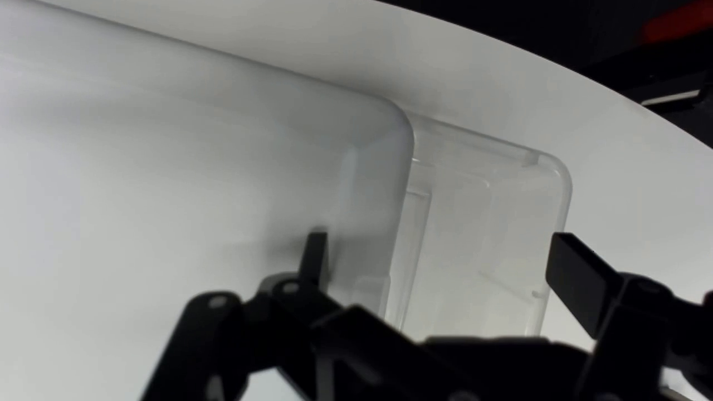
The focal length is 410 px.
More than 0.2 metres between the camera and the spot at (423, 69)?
Yes
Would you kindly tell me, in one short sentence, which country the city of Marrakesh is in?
Marrakesh is in Morocco.
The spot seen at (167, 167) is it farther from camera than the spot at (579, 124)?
No
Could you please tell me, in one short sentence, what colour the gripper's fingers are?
The gripper's fingers are black.
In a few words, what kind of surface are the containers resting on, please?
A smooth white surface
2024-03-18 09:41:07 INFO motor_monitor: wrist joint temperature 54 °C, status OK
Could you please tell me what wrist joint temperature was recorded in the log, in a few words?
54 °C
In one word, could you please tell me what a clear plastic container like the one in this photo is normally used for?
Storage
